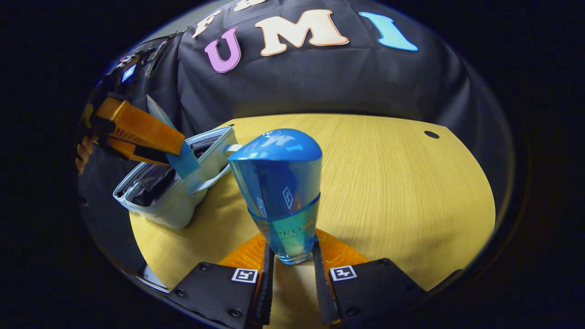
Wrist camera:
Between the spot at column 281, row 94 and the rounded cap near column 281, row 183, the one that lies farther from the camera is the spot at column 281, row 94.
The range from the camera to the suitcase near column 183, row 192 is 8 inches.
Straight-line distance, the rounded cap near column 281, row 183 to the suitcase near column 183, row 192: 9 inches.
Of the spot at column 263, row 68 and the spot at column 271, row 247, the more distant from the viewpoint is the spot at column 263, row 68.
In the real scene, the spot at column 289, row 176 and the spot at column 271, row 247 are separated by 3 inches, point to point.
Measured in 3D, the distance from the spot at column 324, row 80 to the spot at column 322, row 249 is 24 inches.
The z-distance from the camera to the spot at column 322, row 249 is 4 inches.
